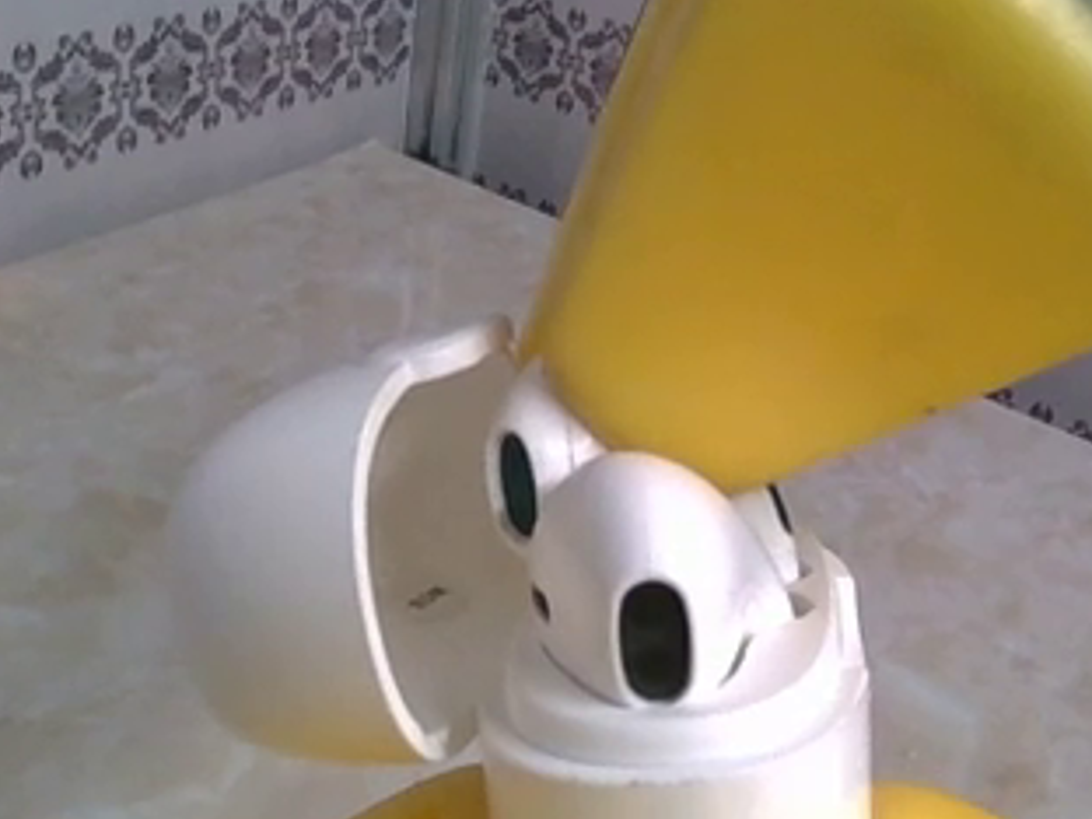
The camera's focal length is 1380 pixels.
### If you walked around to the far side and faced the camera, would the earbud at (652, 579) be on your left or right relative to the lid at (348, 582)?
Left

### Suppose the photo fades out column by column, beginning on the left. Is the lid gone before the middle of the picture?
Yes

